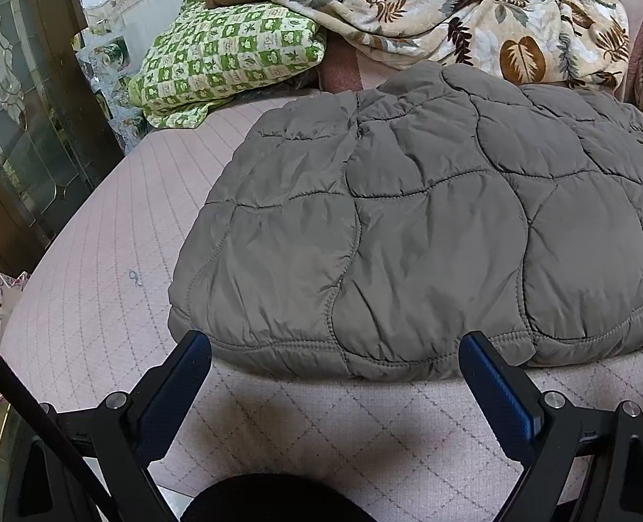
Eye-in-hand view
farther item, the point at (212, 41) vs the point at (135, 291) - The point at (212, 41).
farther from viewpoint the point at (403, 311) vs the point at (355, 393) - The point at (355, 393).
the point at (73, 316) z-depth - 29.8 centimetres.
